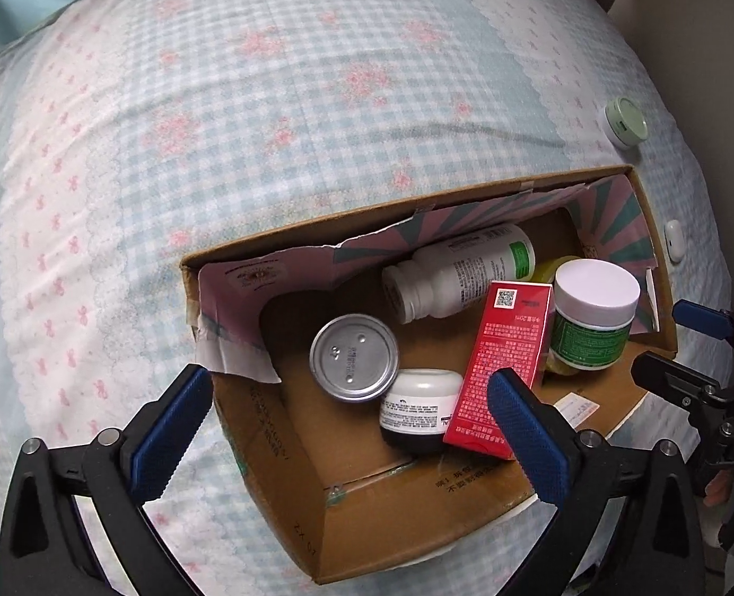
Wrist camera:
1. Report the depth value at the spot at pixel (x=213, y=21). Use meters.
0.217 m
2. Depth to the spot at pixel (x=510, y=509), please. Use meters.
0.139 m
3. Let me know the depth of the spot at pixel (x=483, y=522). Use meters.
0.137 m
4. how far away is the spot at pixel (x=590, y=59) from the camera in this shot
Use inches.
12.3 in
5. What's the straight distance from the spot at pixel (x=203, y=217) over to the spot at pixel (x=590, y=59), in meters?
0.571 m
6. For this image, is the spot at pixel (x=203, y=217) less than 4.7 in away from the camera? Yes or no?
no
